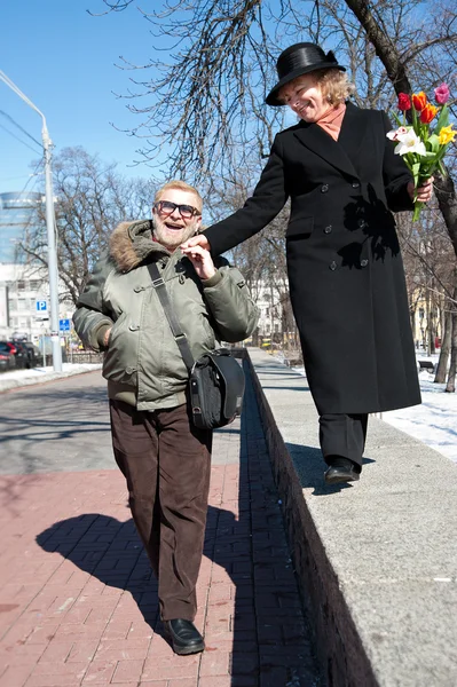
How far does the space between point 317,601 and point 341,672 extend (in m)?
0.71

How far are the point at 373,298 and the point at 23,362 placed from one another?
33567 mm

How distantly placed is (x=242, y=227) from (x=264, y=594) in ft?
6.40

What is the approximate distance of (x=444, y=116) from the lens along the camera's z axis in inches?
108

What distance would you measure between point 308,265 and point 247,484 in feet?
12.9

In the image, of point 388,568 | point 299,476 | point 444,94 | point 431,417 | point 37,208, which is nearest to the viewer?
point 388,568

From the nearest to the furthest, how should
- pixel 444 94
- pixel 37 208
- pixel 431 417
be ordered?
1. pixel 444 94
2. pixel 431 417
3. pixel 37 208

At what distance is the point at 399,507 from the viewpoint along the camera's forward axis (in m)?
2.71

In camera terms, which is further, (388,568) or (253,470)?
(253,470)

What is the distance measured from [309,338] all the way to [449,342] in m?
22.0

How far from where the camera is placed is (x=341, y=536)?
2418mm

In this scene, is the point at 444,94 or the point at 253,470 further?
the point at 253,470

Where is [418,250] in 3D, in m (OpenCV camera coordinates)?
(4.01, -1.97, 14.97)

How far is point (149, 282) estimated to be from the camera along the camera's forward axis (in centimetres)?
313

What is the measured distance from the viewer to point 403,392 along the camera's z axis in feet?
9.75

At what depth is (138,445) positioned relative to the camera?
10.4 ft

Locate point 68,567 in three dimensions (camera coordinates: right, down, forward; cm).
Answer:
(-100, 140, 443)

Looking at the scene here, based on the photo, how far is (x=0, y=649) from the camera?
129 inches

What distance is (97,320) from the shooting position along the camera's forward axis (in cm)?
315

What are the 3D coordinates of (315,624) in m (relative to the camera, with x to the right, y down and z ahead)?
(0.37, 1.19, 3.01)

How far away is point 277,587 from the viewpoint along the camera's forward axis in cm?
383

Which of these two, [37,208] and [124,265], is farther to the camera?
[37,208]

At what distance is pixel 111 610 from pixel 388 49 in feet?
21.3
